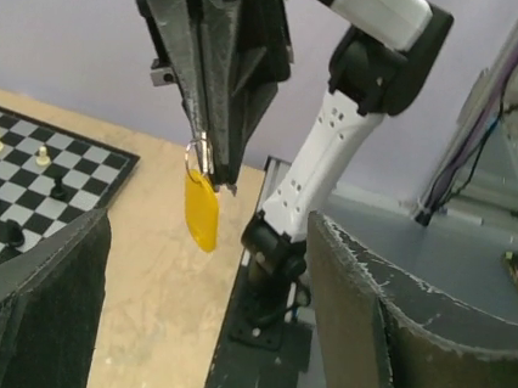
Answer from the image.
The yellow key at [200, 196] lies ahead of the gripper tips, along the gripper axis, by 0.044 metres.
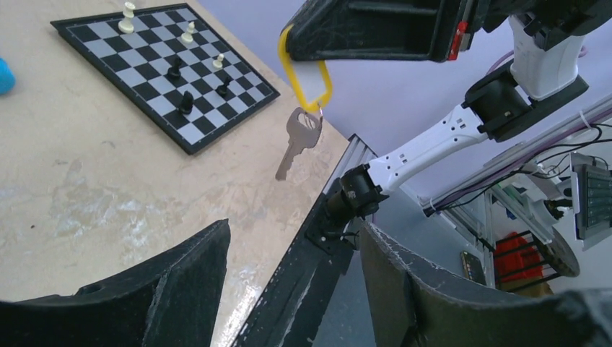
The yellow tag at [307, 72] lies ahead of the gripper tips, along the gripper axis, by 0.063 metres.
